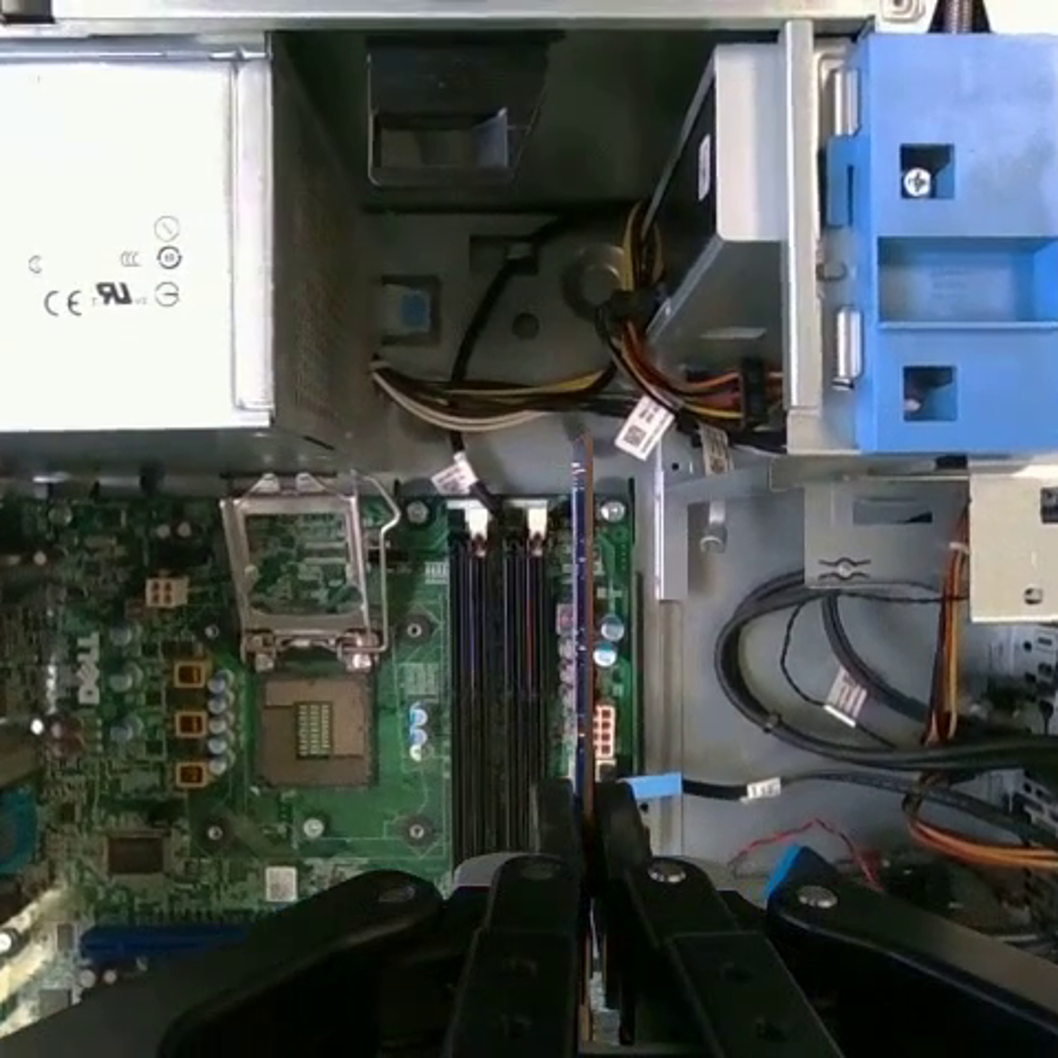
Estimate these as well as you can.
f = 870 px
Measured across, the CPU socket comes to 4.1 cm.
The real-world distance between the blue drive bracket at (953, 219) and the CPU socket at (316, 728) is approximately 25.8 cm.
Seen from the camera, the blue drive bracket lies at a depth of 16.7 cm.
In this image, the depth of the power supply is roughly 17.7 cm.
